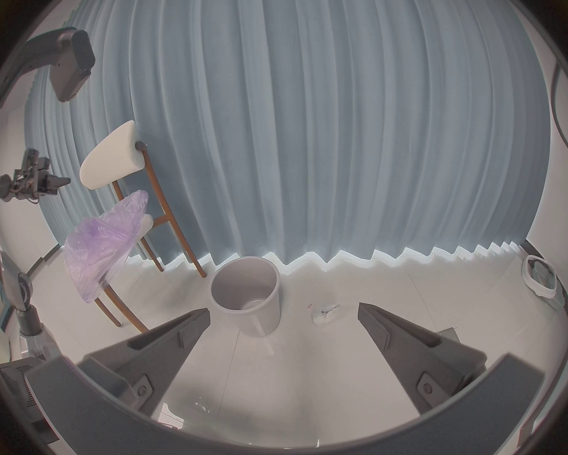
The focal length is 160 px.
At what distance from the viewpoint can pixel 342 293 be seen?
651 mm

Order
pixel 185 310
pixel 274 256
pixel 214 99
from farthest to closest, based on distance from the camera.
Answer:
pixel 274 256, pixel 185 310, pixel 214 99

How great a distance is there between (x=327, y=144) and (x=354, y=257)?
594 millimetres

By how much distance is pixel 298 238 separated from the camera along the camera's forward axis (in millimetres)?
818

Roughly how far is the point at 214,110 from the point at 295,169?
15.12 inches

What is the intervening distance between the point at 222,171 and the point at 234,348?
65.9cm

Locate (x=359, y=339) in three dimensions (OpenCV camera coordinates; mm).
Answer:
(271, 399, 468)

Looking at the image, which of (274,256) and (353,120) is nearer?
(353,120)

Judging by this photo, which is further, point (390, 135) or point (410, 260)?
point (410, 260)

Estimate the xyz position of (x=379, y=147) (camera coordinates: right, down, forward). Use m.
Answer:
(0.350, -0.294, 0.501)

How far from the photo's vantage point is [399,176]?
1.815 ft

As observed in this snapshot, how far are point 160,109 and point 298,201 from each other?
0.73 meters

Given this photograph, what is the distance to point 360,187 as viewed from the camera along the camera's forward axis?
602 mm

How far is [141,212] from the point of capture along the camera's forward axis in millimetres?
502

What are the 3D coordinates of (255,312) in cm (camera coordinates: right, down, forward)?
(-8.0, 23.4, 40.8)

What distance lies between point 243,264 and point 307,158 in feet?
1.51

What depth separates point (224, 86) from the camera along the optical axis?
44.1cm

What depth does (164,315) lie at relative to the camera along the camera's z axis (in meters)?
0.55

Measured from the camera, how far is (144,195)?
514 mm

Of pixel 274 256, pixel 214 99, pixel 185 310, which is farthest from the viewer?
pixel 274 256

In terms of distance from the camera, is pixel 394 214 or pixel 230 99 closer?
pixel 230 99

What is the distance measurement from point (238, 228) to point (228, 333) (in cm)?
45.7

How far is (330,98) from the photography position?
0.44 meters
